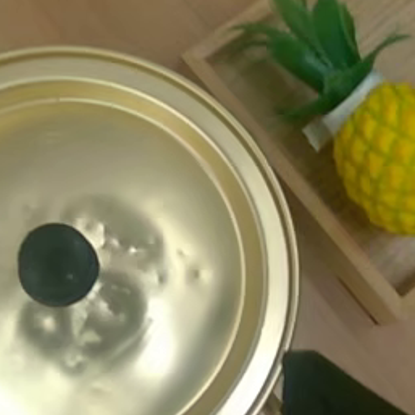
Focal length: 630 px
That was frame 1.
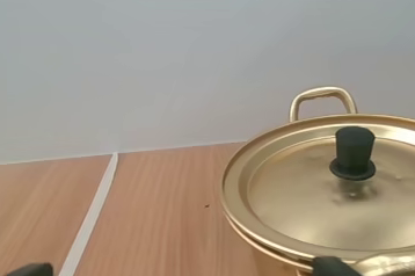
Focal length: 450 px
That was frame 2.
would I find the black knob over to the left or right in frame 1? left
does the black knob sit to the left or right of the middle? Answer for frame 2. right
